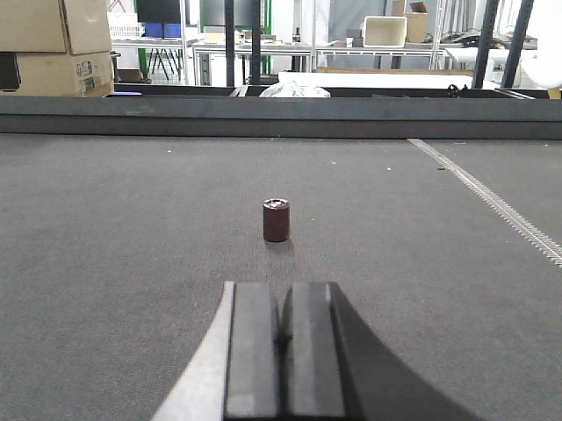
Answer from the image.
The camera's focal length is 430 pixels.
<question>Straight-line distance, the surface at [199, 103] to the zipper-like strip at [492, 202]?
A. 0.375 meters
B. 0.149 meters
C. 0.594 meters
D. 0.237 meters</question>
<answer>C</answer>
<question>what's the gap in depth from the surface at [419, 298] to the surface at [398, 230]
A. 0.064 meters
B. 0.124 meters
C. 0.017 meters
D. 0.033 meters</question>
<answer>B</answer>
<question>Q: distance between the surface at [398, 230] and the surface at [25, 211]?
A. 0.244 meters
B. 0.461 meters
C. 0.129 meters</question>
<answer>B</answer>
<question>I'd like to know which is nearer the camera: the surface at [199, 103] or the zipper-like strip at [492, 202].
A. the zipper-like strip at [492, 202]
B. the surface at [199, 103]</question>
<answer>A</answer>
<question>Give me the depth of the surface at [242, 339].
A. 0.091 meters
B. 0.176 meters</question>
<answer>A</answer>
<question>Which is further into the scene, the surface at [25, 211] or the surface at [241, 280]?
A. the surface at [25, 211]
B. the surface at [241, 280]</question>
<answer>A</answer>
